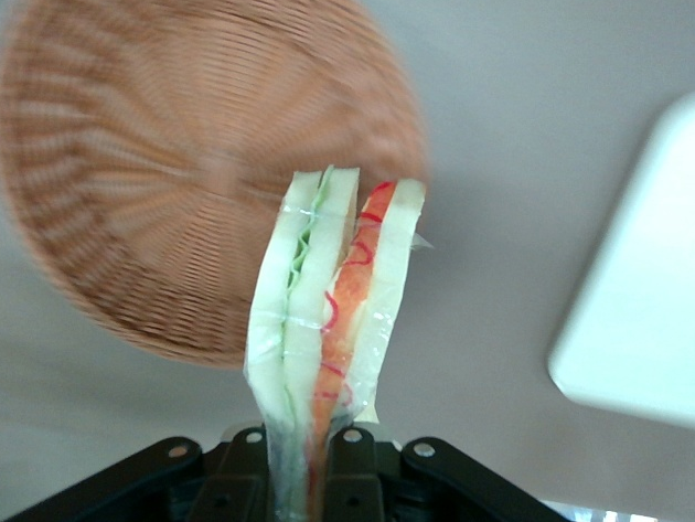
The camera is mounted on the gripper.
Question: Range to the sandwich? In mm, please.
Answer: 127

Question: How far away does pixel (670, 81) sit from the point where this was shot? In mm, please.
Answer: 309

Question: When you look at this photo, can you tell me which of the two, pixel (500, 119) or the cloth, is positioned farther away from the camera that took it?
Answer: No cloth in this image.

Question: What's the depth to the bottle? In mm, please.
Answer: Bottle not found.

